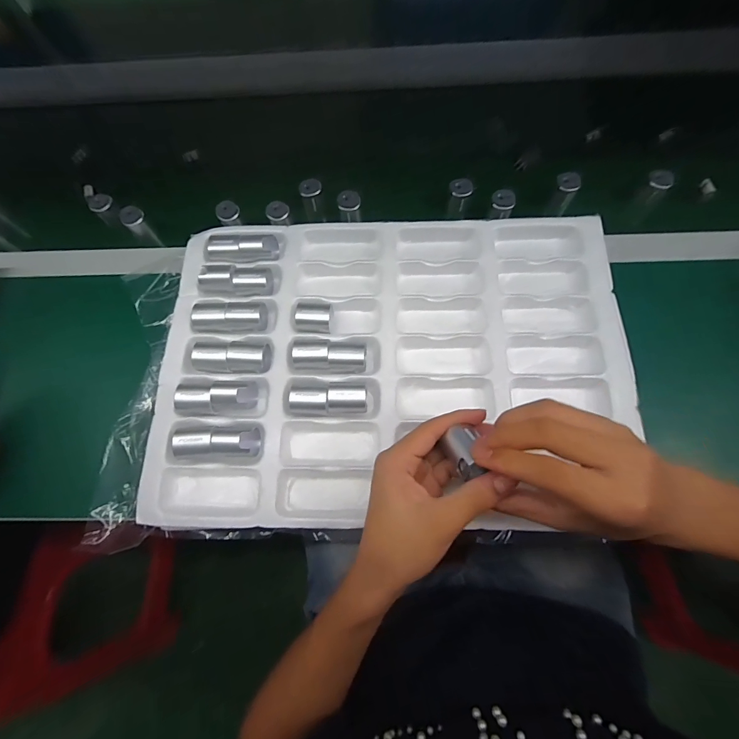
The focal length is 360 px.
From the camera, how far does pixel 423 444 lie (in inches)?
10.70

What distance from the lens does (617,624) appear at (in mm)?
424

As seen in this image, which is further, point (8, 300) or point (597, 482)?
point (8, 300)

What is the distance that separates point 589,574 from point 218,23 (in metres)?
2.46

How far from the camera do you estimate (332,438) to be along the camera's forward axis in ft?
1.18

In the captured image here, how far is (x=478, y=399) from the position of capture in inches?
14.07

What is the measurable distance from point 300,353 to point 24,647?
763 mm

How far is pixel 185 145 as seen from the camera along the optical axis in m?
0.58

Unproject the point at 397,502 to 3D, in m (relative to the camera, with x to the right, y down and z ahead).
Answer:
(0.020, 0.093, 0.254)

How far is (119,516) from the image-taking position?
378mm

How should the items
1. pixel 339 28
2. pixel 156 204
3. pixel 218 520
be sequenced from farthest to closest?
pixel 339 28 → pixel 156 204 → pixel 218 520

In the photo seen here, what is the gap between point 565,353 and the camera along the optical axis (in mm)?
374

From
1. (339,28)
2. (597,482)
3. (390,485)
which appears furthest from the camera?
(339,28)

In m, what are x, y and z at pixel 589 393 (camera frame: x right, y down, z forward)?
(0.214, 0.023, 0.353)

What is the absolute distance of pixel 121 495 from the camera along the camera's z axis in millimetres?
383

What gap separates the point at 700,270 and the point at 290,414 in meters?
0.53

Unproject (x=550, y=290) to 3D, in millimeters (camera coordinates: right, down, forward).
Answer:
(195, -85, 393)

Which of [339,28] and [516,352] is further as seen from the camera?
[339,28]

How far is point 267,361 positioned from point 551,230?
1.099 feet

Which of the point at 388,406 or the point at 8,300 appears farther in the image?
the point at 8,300

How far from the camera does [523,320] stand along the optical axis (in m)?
0.40

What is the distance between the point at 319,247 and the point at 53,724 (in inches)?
50.13

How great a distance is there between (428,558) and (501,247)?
0.33m
